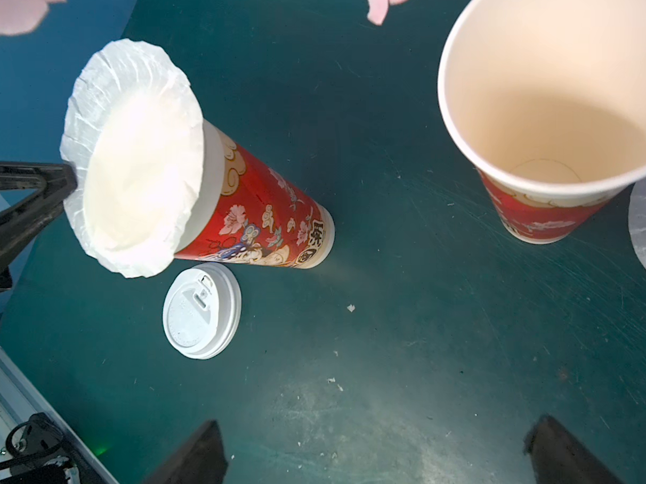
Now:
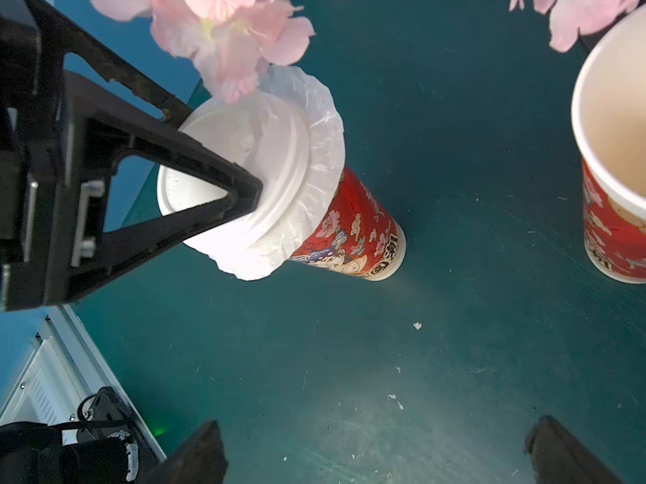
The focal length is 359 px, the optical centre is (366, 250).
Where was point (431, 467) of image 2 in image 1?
[373, 442]
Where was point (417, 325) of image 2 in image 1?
[351, 308]
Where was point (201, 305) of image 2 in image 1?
[132, 314]
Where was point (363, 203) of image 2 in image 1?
[274, 192]
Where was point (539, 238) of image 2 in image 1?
[457, 209]
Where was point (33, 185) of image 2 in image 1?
moved
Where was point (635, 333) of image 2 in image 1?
[545, 289]
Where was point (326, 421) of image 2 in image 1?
[270, 414]
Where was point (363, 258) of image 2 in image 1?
[284, 249]
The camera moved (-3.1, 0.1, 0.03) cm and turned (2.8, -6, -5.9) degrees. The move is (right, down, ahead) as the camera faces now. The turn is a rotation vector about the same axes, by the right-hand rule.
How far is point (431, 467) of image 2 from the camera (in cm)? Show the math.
Same point in image 1: (373, 442)
Lens distortion: small, but non-square pixels can throw off triangulation
Estimated depth ~ 28.1 cm
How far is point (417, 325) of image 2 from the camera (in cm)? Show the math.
Same point in image 1: (351, 308)
Lens distortion: small
Corrected for the turn = (351, 308) rotated by (-2.8, 6, 5.9) degrees = (382, 326)
Shift in x = 382 - 417 = -35 px
Pixels from centre = 382 - 366 = 16 px
Depth = (focal length * move right - pixels from centre * move ahead) / shift = (359 * (-3.1) - 16 * 0.03) / (-35) = (-1112.9 - 0.48) / (-35) = -1113.38 / (-35) = 31.8 cm
